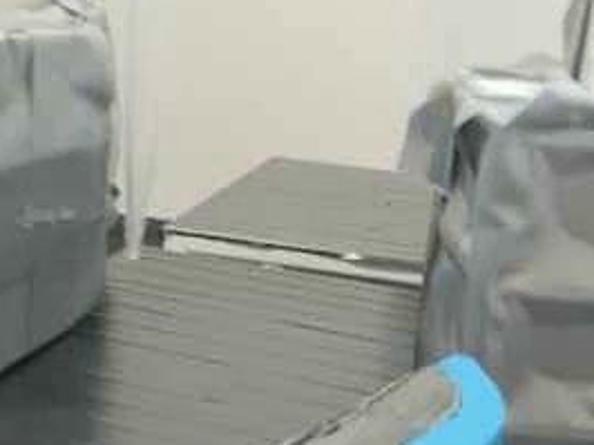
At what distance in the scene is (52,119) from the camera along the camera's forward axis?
0.328 meters

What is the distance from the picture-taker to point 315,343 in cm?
37.5

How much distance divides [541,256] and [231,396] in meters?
0.137

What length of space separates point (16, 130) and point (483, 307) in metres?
0.161

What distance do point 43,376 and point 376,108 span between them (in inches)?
26.57

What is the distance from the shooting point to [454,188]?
0.258 metres

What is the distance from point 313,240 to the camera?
50.8cm

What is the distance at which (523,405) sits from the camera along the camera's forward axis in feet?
0.785

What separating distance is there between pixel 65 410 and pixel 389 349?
127mm

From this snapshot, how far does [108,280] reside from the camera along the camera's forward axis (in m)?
0.429

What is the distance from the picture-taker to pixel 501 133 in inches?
8.75

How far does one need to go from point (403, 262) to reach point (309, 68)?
537 mm

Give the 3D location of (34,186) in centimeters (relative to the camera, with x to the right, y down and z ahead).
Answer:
(-8.6, -1.2, 32.4)

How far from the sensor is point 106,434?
298 mm

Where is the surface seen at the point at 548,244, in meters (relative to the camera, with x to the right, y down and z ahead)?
(0.060, 0.005, 0.229)

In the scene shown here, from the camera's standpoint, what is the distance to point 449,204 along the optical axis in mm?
264

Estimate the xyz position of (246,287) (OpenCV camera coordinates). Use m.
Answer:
(-0.022, 0.029, 0.431)

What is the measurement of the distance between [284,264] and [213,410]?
159 mm
